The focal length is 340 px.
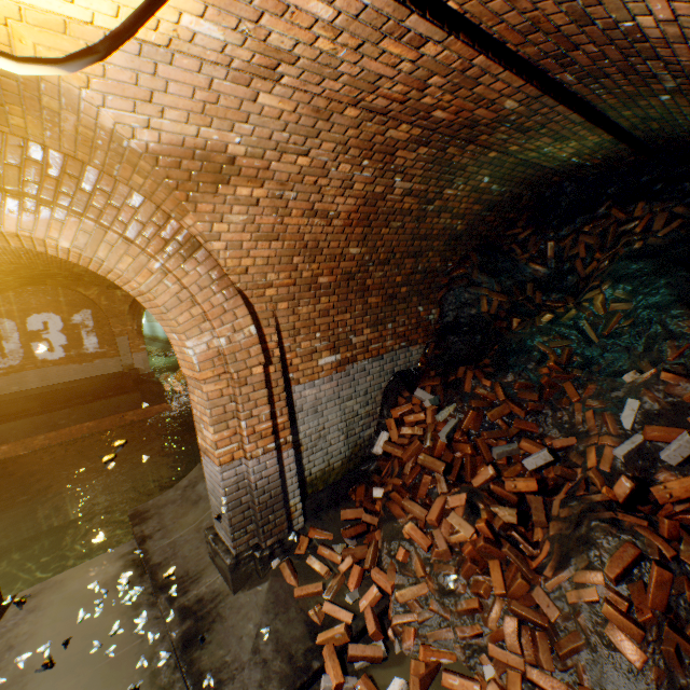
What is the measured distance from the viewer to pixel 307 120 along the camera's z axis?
2.67 m

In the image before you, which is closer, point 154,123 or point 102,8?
point 102,8

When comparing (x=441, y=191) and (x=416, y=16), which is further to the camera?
(x=441, y=191)

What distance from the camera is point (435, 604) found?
11.1ft

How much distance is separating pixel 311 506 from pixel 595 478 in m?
3.28

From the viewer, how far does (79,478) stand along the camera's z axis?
1329 centimetres

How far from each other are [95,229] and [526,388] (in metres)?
4.83

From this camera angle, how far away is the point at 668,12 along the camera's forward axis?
1596mm

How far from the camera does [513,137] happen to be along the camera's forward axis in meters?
3.43

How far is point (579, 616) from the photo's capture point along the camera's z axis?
8.86 ft

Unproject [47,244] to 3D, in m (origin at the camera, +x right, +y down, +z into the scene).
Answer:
(-2.50, -0.85, 2.91)

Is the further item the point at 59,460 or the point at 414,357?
the point at 59,460

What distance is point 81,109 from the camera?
6.91ft

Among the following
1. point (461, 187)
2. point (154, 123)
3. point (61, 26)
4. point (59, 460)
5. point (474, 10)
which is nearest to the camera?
point (61, 26)

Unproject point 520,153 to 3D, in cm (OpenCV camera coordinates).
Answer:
(199, -218, 393)

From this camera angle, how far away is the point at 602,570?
8.65 feet

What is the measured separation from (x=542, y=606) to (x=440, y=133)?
4.27 meters

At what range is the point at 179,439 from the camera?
15516 mm

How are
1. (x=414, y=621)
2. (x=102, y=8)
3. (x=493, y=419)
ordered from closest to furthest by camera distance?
(x=102, y=8) → (x=414, y=621) → (x=493, y=419)

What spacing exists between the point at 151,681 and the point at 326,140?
17.1ft

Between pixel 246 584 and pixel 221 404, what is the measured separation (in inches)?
83.4

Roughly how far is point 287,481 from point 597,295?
4.81 m

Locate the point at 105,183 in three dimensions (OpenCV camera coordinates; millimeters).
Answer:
(-1998, -1342, 2873)
